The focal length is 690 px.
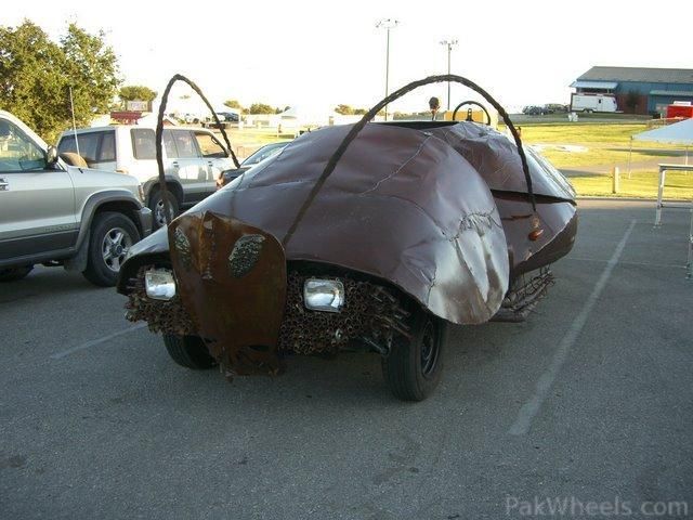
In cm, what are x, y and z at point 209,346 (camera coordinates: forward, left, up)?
(413, 82, -52)

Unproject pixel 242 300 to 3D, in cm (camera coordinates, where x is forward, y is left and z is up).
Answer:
(386, 58, -23)

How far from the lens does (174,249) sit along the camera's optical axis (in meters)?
4.04

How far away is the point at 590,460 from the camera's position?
12.2ft

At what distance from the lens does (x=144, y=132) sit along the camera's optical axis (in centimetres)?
1327

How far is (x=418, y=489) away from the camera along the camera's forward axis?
11.4 ft

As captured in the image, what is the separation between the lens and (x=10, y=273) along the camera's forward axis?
28.8 ft

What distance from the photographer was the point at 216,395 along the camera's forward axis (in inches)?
185

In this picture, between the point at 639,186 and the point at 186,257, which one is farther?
the point at 639,186

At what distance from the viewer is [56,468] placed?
12.3 feet

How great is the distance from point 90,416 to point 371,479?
1990mm

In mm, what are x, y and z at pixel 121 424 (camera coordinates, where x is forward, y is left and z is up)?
(4309, 1402, -1024)

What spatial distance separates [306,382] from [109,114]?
22.2m

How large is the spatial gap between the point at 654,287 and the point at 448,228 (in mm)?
4659

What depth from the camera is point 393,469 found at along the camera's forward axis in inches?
144

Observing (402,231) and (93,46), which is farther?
(93,46)

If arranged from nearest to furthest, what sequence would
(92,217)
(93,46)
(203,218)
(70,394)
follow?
(203,218) < (70,394) < (92,217) < (93,46)

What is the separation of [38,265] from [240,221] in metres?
7.48

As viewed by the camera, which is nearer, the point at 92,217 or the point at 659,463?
the point at 659,463

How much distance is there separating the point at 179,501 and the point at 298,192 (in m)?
2.06

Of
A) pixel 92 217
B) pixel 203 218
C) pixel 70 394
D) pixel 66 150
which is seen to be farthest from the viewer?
pixel 66 150

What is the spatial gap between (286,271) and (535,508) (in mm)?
1755

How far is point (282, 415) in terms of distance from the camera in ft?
14.3
